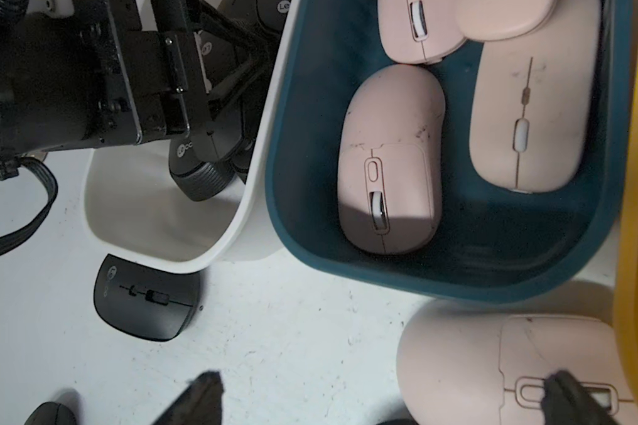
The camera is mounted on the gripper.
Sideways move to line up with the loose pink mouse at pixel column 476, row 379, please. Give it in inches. 1.5 inches right.
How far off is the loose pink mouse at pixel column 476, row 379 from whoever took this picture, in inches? 6.9 inches.
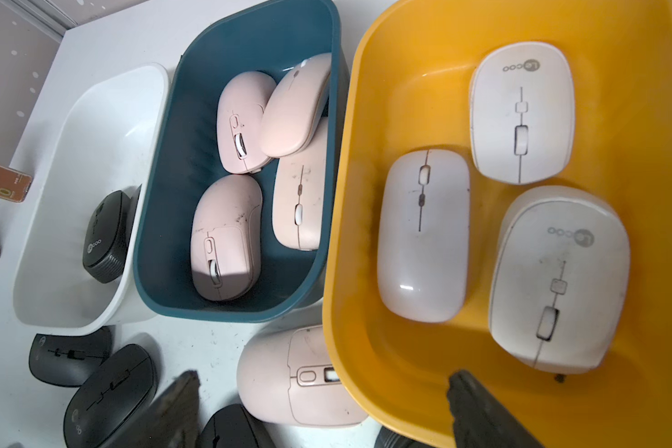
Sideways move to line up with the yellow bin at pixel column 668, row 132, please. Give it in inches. 6.4 inches right.
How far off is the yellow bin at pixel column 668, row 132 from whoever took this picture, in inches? 5.7 inches.
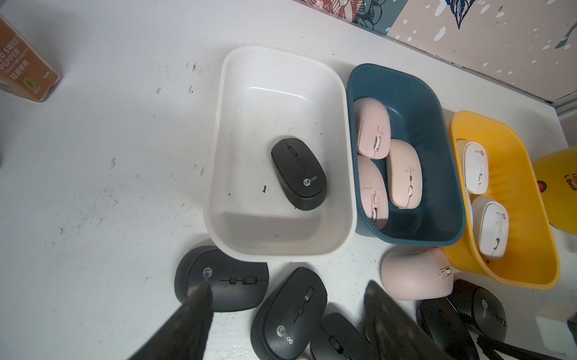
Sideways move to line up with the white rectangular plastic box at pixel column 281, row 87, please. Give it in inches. 0.4 inches left.
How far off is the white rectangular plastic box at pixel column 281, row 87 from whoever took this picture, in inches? 12.6 inches.
